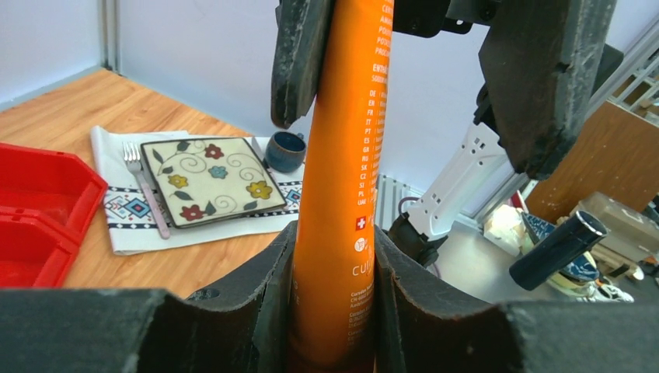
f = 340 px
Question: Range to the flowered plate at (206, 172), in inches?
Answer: Approximately 25.2 in.

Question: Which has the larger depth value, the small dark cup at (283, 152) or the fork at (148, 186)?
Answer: That would be the small dark cup.

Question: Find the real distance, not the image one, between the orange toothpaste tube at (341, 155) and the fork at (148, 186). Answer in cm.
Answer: Close to 58.3 cm.

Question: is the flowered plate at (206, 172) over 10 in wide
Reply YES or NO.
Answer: NO

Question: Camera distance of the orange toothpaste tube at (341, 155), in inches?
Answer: 3.2 in.

